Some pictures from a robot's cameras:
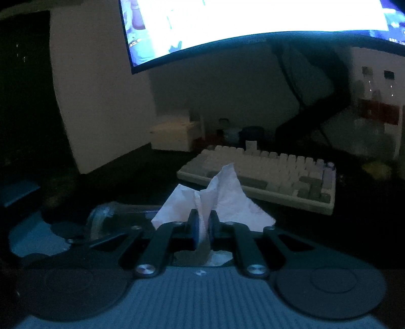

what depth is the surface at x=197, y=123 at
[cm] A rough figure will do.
54 cm
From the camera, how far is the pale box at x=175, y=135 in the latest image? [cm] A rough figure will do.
52 cm
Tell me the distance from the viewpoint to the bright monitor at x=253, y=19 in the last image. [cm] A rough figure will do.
21 cm
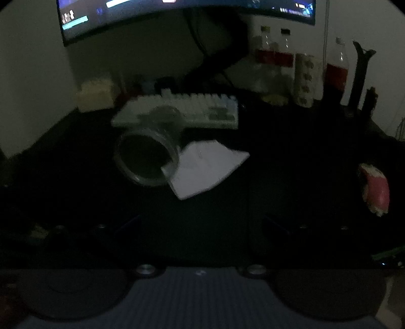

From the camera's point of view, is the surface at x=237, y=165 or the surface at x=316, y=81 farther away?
the surface at x=316, y=81
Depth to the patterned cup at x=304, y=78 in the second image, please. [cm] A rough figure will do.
41 cm
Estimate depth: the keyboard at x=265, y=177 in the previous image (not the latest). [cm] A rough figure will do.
32 cm
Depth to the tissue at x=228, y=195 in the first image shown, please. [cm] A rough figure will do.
15 cm
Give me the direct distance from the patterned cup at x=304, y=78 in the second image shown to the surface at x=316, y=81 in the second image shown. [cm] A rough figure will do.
4 cm
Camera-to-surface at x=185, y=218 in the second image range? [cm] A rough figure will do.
23 cm
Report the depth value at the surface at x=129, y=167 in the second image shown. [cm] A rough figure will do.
27 cm
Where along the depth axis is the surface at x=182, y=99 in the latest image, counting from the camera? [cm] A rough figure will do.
45 cm
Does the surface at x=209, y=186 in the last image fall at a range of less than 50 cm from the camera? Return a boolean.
true
